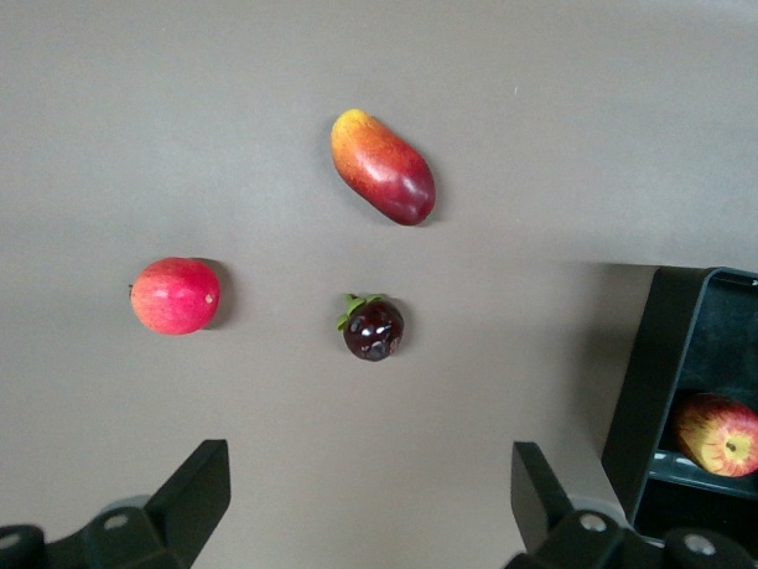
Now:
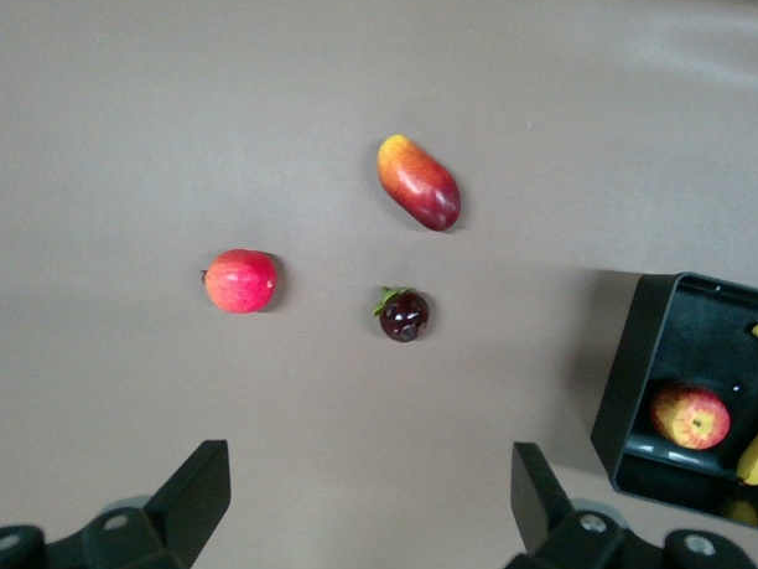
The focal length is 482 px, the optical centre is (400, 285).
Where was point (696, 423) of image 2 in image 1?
[730, 446]
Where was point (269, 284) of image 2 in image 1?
[208, 299]
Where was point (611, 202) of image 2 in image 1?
[619, 181]
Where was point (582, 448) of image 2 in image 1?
[593, 471]
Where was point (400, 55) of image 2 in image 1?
[354, 9]
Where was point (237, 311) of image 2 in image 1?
[171, 333]
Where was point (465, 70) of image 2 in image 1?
[434, 24]
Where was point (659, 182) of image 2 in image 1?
[677, 154]
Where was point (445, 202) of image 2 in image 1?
[415, 191]
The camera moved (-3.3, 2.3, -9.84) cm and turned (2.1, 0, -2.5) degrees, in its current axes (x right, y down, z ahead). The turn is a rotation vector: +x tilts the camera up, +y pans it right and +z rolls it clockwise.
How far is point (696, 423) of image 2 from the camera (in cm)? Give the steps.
Same point in image 1: (730, 446)
Lens distortion: small
With the camera's turn undone = (730, 446) rotated by (-2.1, 0, 2.5) degrees = (727, 480)
Shift in y = 480 - 423 = 57 px
Pixels from centre = 480 - 285 = 195 px
Depth = (focal length · move down - pixels from centre · move ahead) / shift = (482 · 2.3 - 195 · (-9.84)) / 57 = (1108.6 - (-1918.8)) / 57 = 3027.4 / 57 = 53.1 cm
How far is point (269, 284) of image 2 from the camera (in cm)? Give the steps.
Same point in image 1: (208, 299)
Lens distortion: small
With the camera's turn undone = (208, 299) rotated by (-2.1, 0, 2.5) degrees = (207, 308)
Shift in x = 207 - 269 = -62 px
Pixels from centre = 207 - 400 = -193 px
Depth = (focal length · move right - pixels from centre · move ahead) / shift = (482 · (-3.3) - (-193) · (-9.84)) / (-62) = (-1590.6 - 1899.12) / (-62) = -3489.72 / (-62) = 56.3 cm
